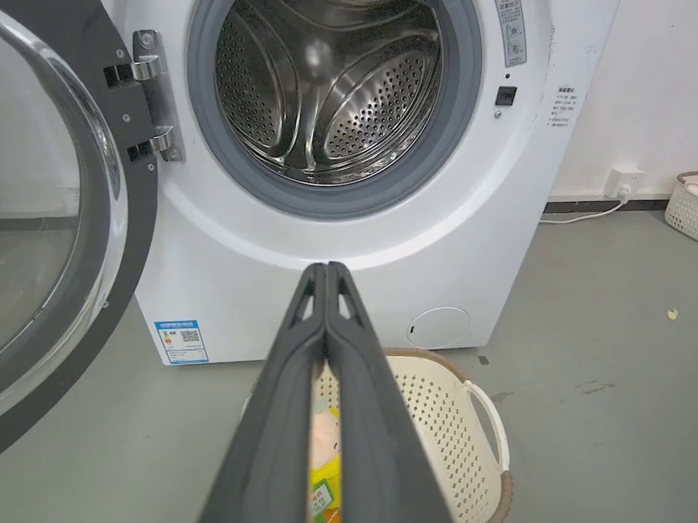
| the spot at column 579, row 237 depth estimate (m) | 1.09 |
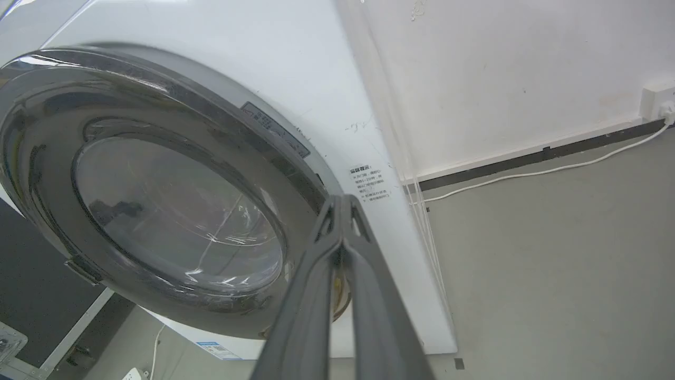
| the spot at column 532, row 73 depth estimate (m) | 0.66 |
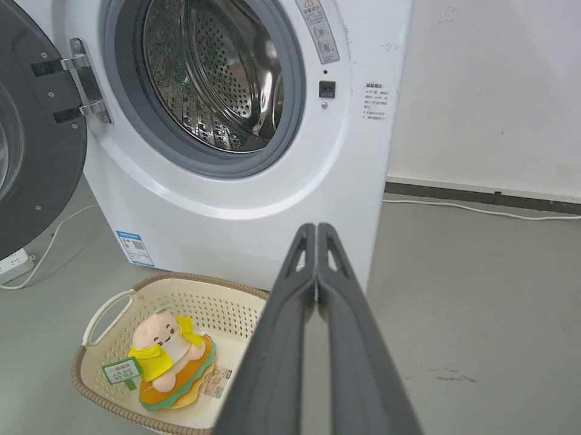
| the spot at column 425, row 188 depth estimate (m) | 1.00 |
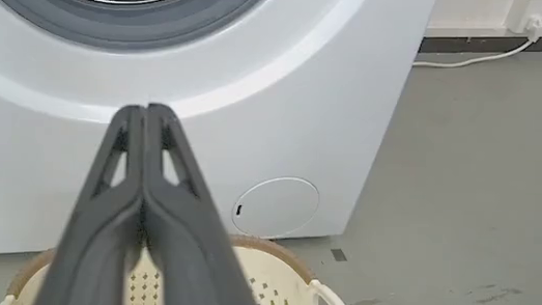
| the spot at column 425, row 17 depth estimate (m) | 0.55 |
